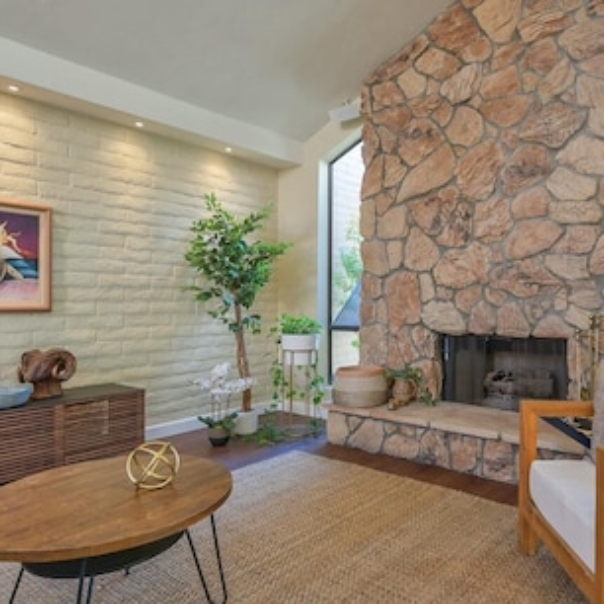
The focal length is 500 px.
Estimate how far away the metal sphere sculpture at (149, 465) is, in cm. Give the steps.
Opposite edges: (125, 465), (180, 465)
Real size ≈ 21.0 cm
Size in pixels = 180 - 125 = 55 px
Distance from the camera = focal length × real size / size in pixels = 500 × 21.0 / 55 = 190.9 cm
